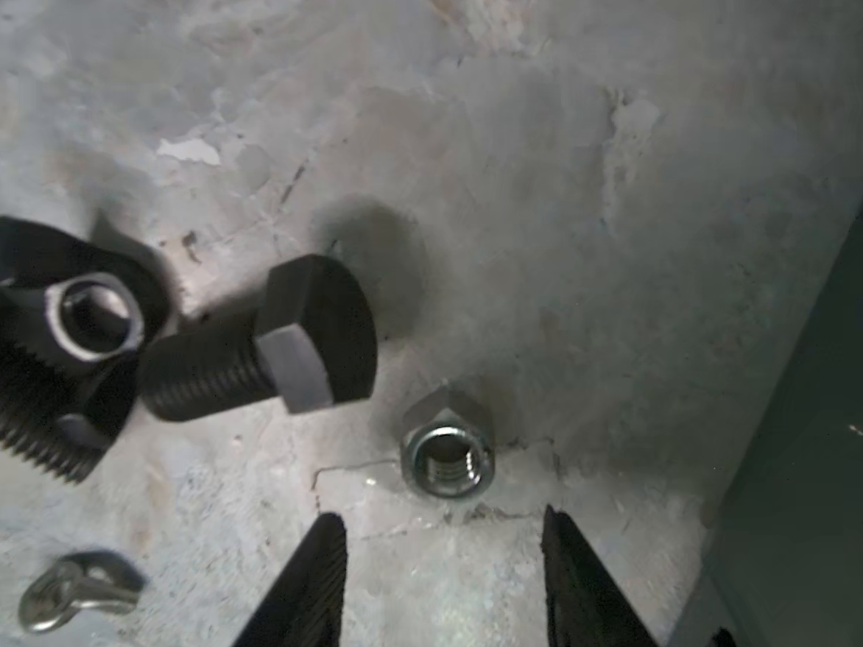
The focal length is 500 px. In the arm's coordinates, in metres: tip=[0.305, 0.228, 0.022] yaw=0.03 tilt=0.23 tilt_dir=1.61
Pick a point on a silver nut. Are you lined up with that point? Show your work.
Silver nut: pixel (445, 450)
Spot straight below the gripper: (427, 508)
Error right in the image ≈ 0.004 m
Error up in the image ≈ 0.012 m
Image right, in the arm's axes = (cos(yaw), sin(yaw)) = (cos(0.03), sin(0.03)) = (1.000, 0.030)
Image up, in the arm's axes = (-sin(yaw), cos(yaw)) = (-0.030, 1.000)
Move = error right × image right + error up × image up = 0.004 × (1.000, 0.030) + 0.012 × (-0.030, 1.000) = (0.004, 0.012) m
New position = tip + move = (0.305, 0.228) + (0.004, 0.012) = (0.309, 0.240) m
Length of the move = √(0.004² + 0.012²) = 0.013 m
Lined up (within 0.02 m)? 0.013 < 0.02, so yes
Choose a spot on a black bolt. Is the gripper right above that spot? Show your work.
Black bolt: pixel (298, 349)
Spot straight below the gripper: (427, 508)
Error right in the image ≈ -0.021 m
Error up in the image ≈ 0.041 m
Image right, in the arm's axes = (cos(yaw), sin(yaw)) = (cos(0.03), sin(0.03)) = (1.000, 0.030)
Image up, in the arm's axes = (-sin(yaw), cos(yaw)) = (-0.030, 1.000)
Move = error right × image right + error up × image up = -0.021 × (1.000, 0.030) + 0.041 × (-0.030, 1.000) = (-0.022, 0.040) m
New position = tip + move = (0.305, 0.228) + (-0.022, 0.040) = (0.283, 0.268) m
Length of the move = √((-0.022)² + 0.040²) = 0.046 m
Lined up (within 0.02 m)? 0.046 ≥ 0.02, so no
